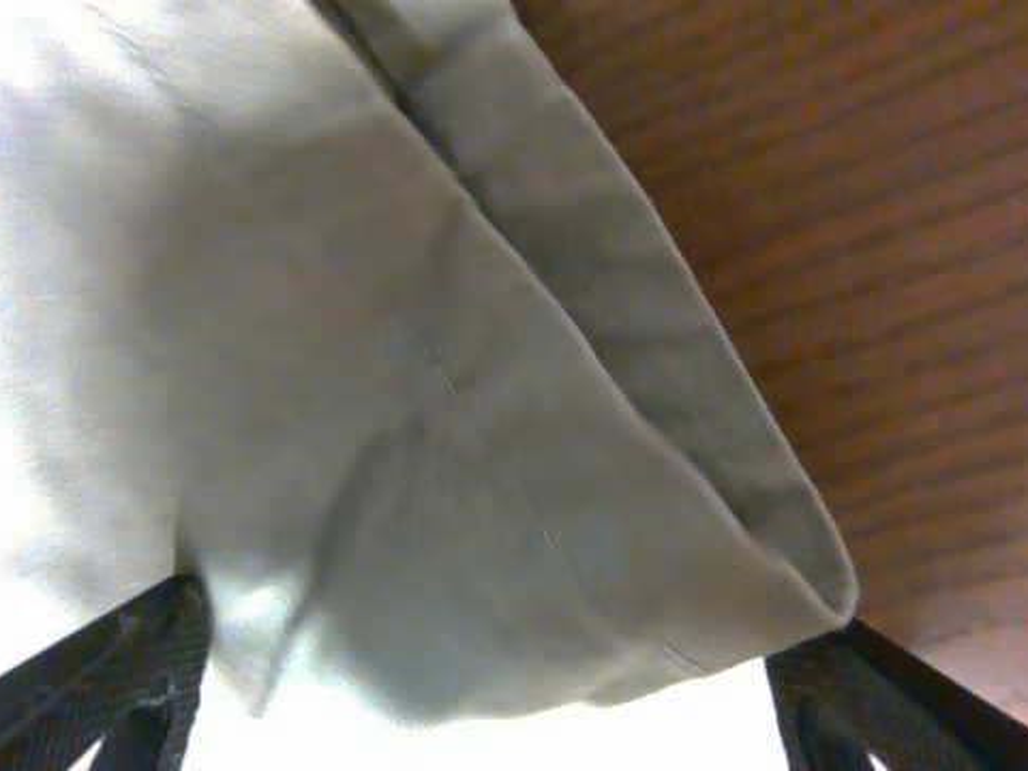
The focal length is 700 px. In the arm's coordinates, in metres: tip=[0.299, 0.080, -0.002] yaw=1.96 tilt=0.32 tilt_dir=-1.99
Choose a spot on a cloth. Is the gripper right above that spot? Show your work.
Cloth: pixel (281, 341)
Spot straight below the gripper: (498, 605)
Offset right in the picture: about -0.033 m
Offset up in the picture: about 0.038 m
Picture right, in the arm's axes = (cos(yaw), sin(yaw)) = (cos(1.96), sin(1.96)) = (-0.379, 0.925)
Picture up, in the arm's axes = (-sin(yaw), cos(yaw)) = (-0.925, -0.379)
Move = offset right * picture right + offset up * picture up = -0.033 * (-0.379, 0.925) + 0.038 * (-0.925, -0.379) = (-0.023, -0.045) m
Target = tip + move = (0.299, 0.080) + (-0.023, -0.045) = (0.276, 0.035) m
Length of the move = sqrt((-0.023)^2 + (-0.045)^2) = 0.051 m
Lined up (within 0.02 m)? 0.051 >= 0.02, so no
